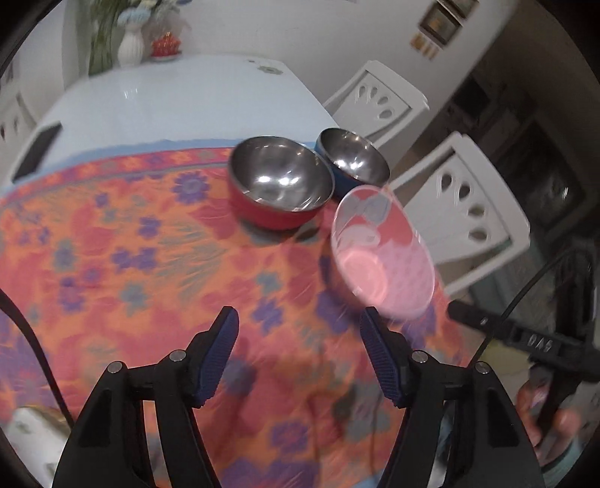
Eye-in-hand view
Of the surface at (x=395, y=154) and the surface at (x=169, y=228), the one farther from the camera is the surface at (x=395, y=154).
Out of the surface at (x=432, y=213) and the surface at (x=366, y=156), closest to the camera is the surface at (x=366, y=156).
Of the surface at (x=160, y=196) and the surface at (x=178, y=295), the one in front from the camera's view is the surface at (x=178, y=295).
